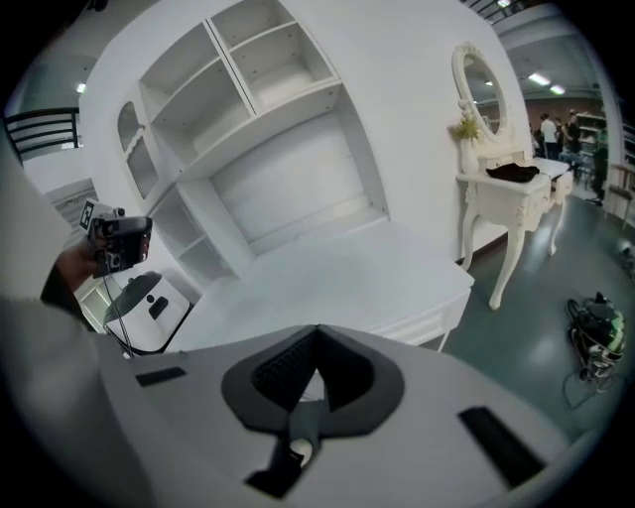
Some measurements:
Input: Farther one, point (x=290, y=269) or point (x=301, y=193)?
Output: Point (x=301, y=193)
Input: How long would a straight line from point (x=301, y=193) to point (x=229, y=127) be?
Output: 48.9 centimetres
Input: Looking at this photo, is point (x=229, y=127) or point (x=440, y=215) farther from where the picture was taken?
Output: Point (x=440, y=215)
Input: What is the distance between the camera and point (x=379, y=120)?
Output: 53.5 centimetres
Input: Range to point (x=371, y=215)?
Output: 59.5 centimetres
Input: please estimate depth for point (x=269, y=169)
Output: 64.0 centimetres
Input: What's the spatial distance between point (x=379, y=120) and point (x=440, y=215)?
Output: 64.7 centimetres
